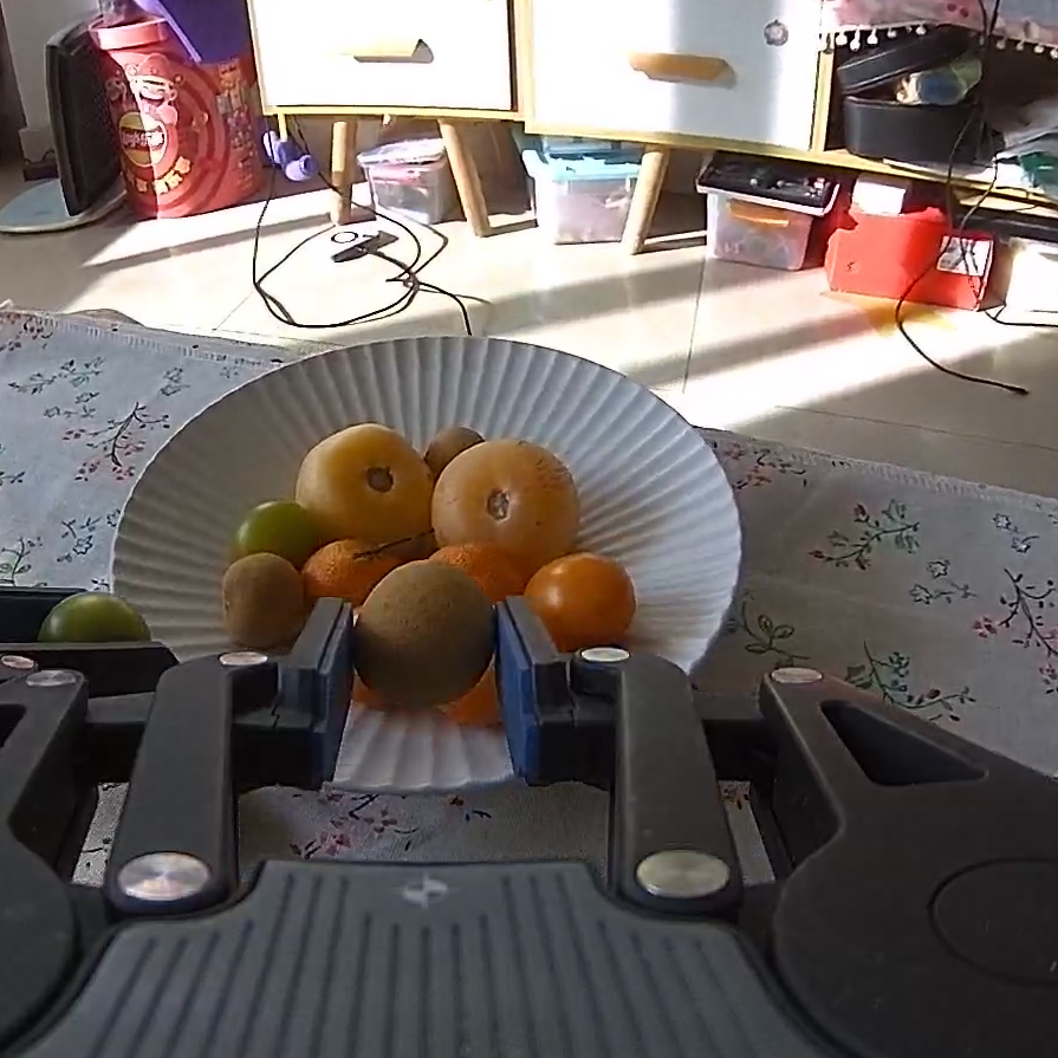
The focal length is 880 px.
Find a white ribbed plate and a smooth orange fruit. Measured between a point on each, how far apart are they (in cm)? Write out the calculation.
White ribbed plate: pixel (655, 495), depth ≈ 29.7 cm
Smooth orange fruit: pixel (504, 495), depth ≈ 28.1 cm
Gap across the image ≈ 5.4 cm
Depth gap = 29.7 - 28.1 = 1.6 cm
Total distance = √(gap across the image² + depth gap²) = √(5.4² + 1.6²) = 5.6 cm
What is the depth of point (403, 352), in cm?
36.4
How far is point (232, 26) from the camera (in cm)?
121.0
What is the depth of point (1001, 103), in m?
0.882
